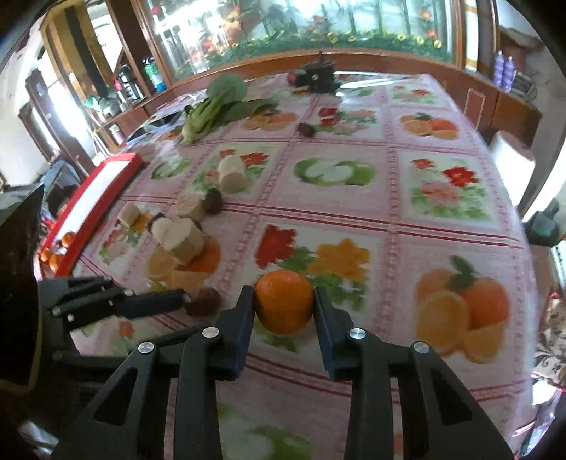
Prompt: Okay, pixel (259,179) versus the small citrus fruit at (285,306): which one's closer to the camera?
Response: Of the two, pixel (259,179) and the small citrus fruit at (285,306), the one nearest the camera is the small citrus fruit at (285,306).

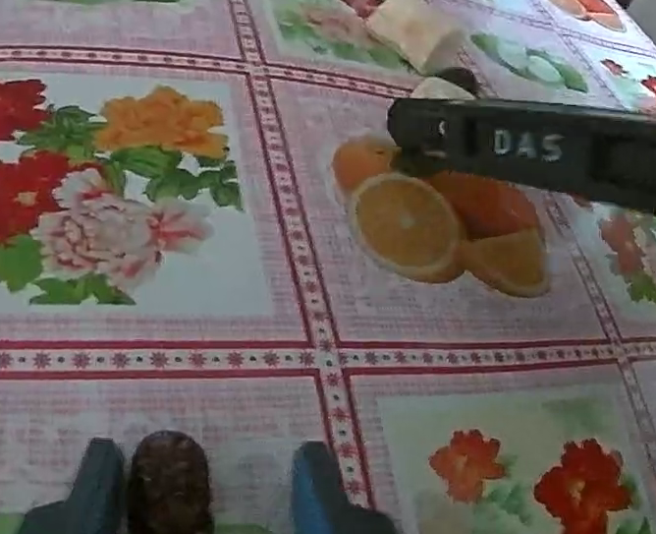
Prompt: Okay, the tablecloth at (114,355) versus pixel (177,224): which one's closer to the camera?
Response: Of the two, the tablecloth at (114,355) and pixel (177,224), the one nearest the camera is the tablecloth at (114,355).

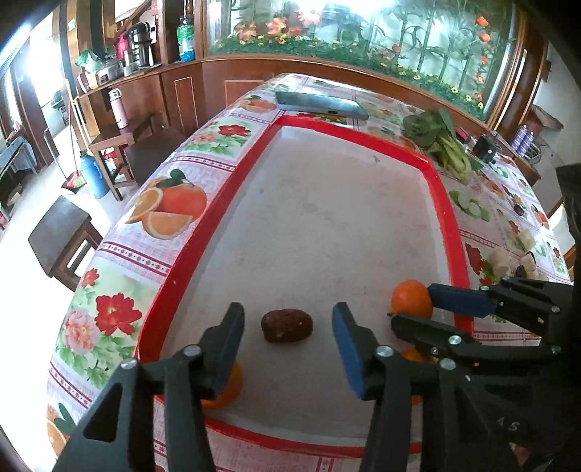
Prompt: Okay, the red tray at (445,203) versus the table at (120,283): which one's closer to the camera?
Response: Of the two, the red tray at (445,203) and the table at (120,283), the one nearest the camera is the table.

